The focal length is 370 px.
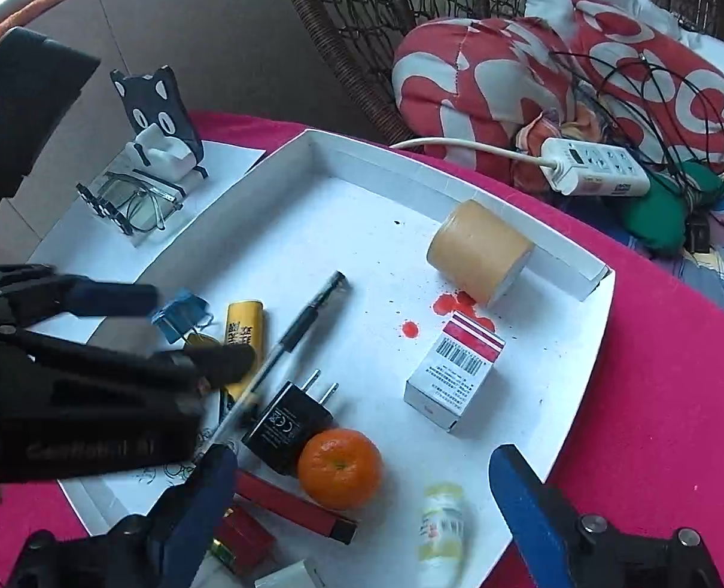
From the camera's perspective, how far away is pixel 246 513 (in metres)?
0.153

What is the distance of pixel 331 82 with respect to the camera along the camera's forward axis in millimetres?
623

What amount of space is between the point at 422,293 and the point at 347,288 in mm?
48

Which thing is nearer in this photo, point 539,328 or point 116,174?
point 539,328

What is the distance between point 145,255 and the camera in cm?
27.1

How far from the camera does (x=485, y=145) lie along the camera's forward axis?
0.941 ft

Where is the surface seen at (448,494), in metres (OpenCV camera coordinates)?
(0.046, 0.104, 0.169)

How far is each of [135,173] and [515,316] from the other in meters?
0.374

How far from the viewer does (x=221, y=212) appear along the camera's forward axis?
24.5 centimetres

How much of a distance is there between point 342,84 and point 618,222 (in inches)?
12.04

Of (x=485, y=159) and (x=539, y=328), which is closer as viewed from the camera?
(x=539, y=328)

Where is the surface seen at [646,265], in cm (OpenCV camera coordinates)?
(23.9, -3.4, 24.4)

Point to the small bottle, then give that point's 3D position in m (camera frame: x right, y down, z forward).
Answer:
(441, 532), at (0.041, 0.120, 0.156)

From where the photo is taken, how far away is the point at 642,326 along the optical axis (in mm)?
215

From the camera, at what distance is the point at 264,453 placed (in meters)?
0.168

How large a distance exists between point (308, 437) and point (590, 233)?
26.6 centimetres

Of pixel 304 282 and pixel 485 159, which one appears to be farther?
pixel 485 159

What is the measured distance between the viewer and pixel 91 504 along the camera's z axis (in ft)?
0.473
